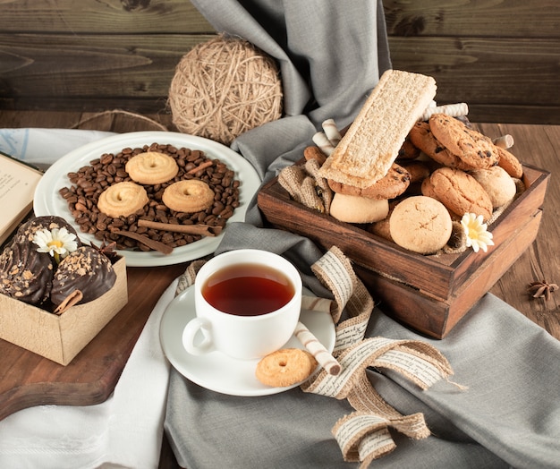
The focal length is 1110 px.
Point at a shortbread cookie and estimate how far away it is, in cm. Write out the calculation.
Position in the image: (379, 129)
Edge pixels: (340, 182), (420, 74)
Span in pixels = √((420 − 340)² + (182 − 74)²) = 134 px
True span ≈ 12.6 cm
Distance from the camera = focal length × true span ÷ span in pixels = 1110 × 12.6 ÷ 134 = 104.4 cm
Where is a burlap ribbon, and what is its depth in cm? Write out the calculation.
Position in the image: (361, 355)
Edge pixels: (335, 246), (388, 452)
Span in pixels = √((388 − 335)² + (452 − 246)²) = 213 px
True span ≈ 18.4 cm
Distance from the camera = focal length × true span ÷ span in pixels = 1110 × 18.4 ÷ 213 = 95.9 cm
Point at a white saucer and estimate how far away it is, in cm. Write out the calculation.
Position in the image: (222, 363)
Edge pixels: (163, 349), (331, 351)
Span in pixels = √((331 − 163)² + (351 − 349)²) = 168 px
True span ≈ 14.6 cm
Distance from the camera = focal length × true span ÷ span in pixels = 1110 × 14.6 ÷ 168 = 96.5 cm
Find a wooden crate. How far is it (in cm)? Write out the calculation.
Position in the image: (413, 272)
Edge pixels: (266, 218), (513, 261)
Span in pixels = √((513 − 266)² + (261 − 218)²) = 251 px
True span ≈ 23.1 cm
Distance from the camera = focal length × true span ÷ span in pixels = 1110 × 23.1 ÷ 251 = 102.2 cm
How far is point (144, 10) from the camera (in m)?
1.516
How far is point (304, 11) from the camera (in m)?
1.289
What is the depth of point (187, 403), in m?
0.951
